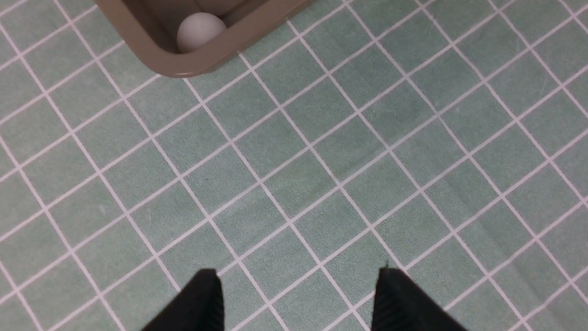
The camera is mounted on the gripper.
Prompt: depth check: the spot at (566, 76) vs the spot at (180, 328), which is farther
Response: the spot at (566, 76)

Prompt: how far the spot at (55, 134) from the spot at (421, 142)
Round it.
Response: 28 centimetres

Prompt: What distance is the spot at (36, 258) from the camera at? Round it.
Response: 37 centimetres

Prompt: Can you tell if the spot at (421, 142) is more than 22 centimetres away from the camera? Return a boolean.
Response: true

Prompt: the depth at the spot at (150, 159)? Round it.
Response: 39 centimetres

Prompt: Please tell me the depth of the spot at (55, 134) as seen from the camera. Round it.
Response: 39 centimetres

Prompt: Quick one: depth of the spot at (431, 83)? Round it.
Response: 41 centimetres

